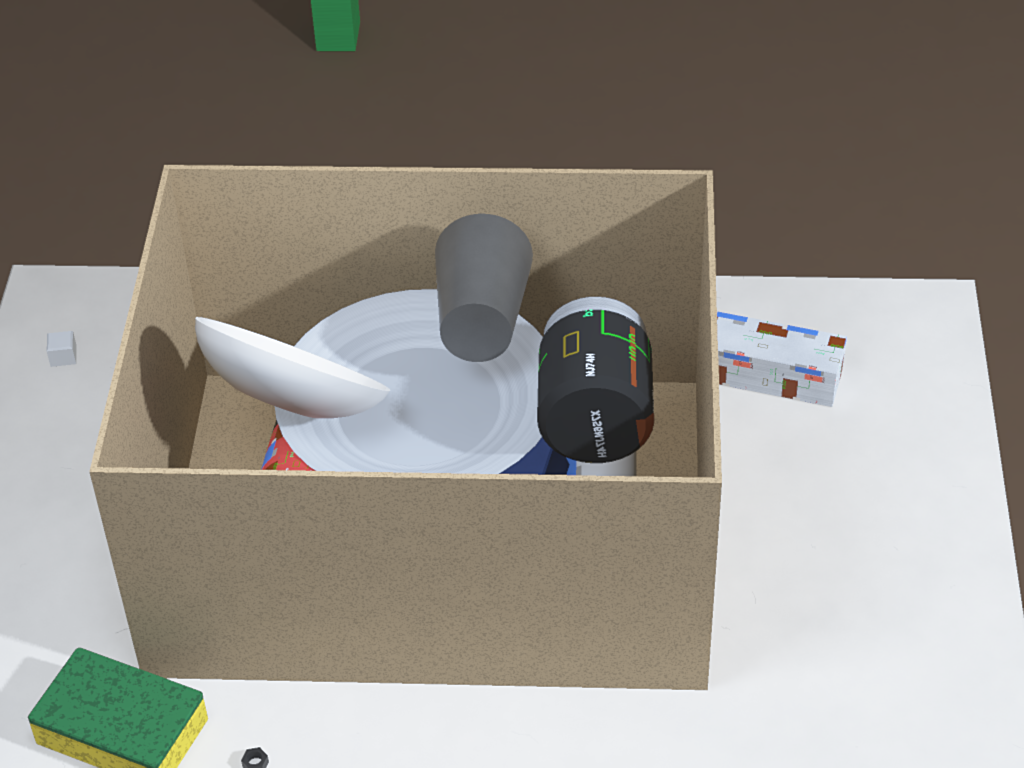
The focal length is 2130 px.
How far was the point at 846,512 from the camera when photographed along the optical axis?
159.6 cm

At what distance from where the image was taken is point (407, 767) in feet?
4.754

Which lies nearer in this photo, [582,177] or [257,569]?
[257,569]

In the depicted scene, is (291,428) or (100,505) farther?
(291,428)

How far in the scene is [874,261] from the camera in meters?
2.913

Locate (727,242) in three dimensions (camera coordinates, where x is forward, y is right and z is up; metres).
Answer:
(2.948, 0.299, 0.196)

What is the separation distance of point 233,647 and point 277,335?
296mm

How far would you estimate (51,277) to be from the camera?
179.9 cm

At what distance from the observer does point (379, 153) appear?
310.0cm

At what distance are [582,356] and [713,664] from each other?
249 mm

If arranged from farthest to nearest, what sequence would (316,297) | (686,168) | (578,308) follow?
(686,168) > (316,297) > (578,308)

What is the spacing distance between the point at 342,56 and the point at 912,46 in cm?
87.2

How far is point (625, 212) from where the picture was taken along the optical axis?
5.129ft

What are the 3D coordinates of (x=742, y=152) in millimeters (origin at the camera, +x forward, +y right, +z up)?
(3081, 334, 336)

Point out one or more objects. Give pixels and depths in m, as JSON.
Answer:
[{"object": "sponge", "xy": [117, 714], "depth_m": 1.447}, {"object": "plate", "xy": [423, 397], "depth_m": 1.531}]

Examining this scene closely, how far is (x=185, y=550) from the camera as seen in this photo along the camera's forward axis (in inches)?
55.16

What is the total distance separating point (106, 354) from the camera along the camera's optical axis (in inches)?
68.23

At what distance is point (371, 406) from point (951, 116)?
187.0 cm
